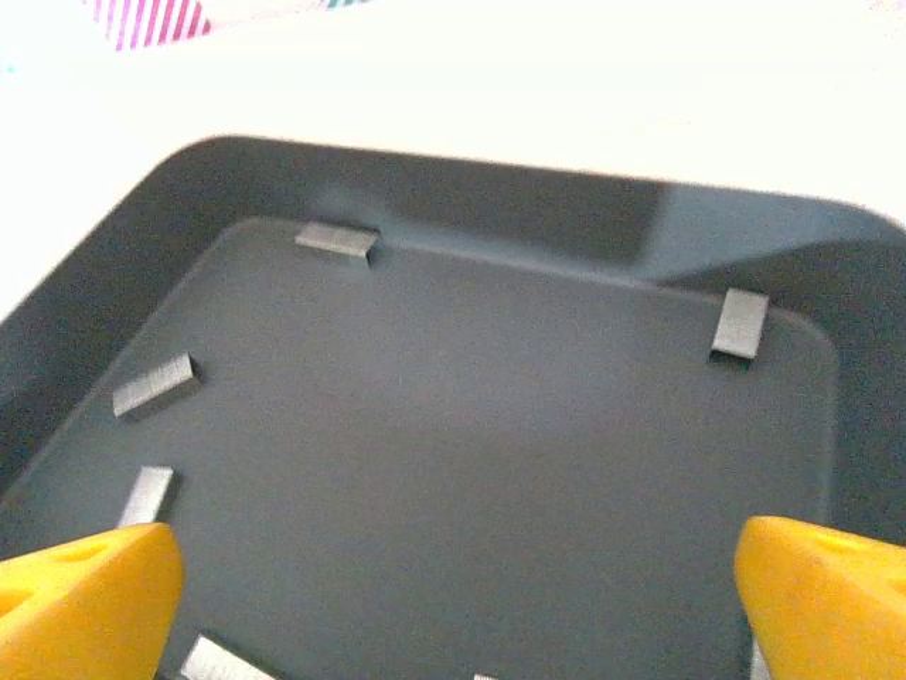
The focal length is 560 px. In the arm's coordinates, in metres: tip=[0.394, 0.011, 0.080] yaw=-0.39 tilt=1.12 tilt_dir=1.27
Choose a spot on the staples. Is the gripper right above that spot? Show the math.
Staples: pixel (153, 387)
Spot straight below the gripper: (497, 627)
Offset right in the picture: about -0.124 m
Offset up in the picture: about 0.084 m
Picture right, in the arm's axes = (cos(yaw), sin(yaw)) = (cos(-0.39), sin(-0.39)) = (0.925, -0.380)
Picture up, in the arm's axes = (-sin(yaw), cos(yaw)) = (0.380, 0.925)
Move = offset right * picture right + offset up * picture up = -0.124 * (0.925, -0.380) + 0.084 * (0.380, 0.925) = (-0.083, 0.125) m
New position = tip + move = (0.394, 0.011) + (-0.083, 0.125) = (0.311, 0.136) m
Length of the move = sqrt((-0.083)^2 + 0.125^2) = 0.150 m
Lined up (within 0.02 m)? 0.150 >= 0.02, so no
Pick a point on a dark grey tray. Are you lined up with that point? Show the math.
Dark grey tray: pixel (426, 186)
Spot straight below the gripper: (497, 627)
Offset right in the picture: about -0.017 m
Offset up in the picture: about 0.149 m
Picture right, in the arm's axes = (cos(yaw), sin(yaw)) = (cos(-0.39), sin(-0.39)) = (0.925, -0.380)
Picture up, in the arm's axes = (-sin(yaw), cos(yaw)) = (0.380, 0.925)
Move = offset right * picture right + offset up * picture up = -0.017 * (0.925, -0.380) + 0.149 * (0.380, 0.925) = (0.041, 0.144) m
New position = tip + move = (0.394, 0.011) + (0.041, 0.144) = (0.435, 0.155) m
Length of the move = sqrt(0.041^2 + 0.144^2) = 0.150 m
Lined up (within 0.02 m)? 0.150 >= 0.02, so no
